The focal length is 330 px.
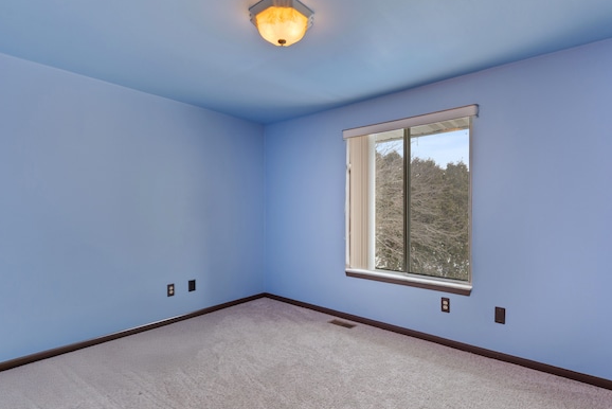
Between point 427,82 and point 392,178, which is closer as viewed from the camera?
point 427,82

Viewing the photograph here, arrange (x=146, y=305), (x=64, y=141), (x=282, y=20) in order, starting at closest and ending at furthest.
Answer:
(x=282, y=20) → (x=64, y=141) → (x=146, y=305)

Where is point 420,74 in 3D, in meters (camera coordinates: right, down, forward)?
(0.92, -1.04, 2.59)

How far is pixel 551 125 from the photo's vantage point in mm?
2255

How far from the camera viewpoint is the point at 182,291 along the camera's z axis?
11.1ft

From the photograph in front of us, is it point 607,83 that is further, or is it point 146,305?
point 146,305

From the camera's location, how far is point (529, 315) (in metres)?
2.33

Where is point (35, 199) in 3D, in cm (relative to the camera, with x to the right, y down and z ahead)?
(-203, -4, 247)

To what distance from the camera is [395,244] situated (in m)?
3.40

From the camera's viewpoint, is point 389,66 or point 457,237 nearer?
point 389,66

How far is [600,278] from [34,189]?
157 inches

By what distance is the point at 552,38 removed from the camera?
2028 mm

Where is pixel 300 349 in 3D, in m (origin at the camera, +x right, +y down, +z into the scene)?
(-0.05, 1.17, 2.65)

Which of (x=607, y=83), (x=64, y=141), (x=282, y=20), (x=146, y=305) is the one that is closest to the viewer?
(x=282, y=20)

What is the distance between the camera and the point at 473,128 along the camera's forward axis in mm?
2591

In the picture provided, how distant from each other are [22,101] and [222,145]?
1760 millimetres

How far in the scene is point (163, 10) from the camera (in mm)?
1734

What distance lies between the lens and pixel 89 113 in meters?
2.73

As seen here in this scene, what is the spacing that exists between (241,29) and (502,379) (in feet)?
9.06

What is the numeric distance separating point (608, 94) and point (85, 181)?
12.6 ft

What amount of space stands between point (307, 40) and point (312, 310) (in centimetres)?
272

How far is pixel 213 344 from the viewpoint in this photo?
2.74 metres

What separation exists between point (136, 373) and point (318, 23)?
2552 mm
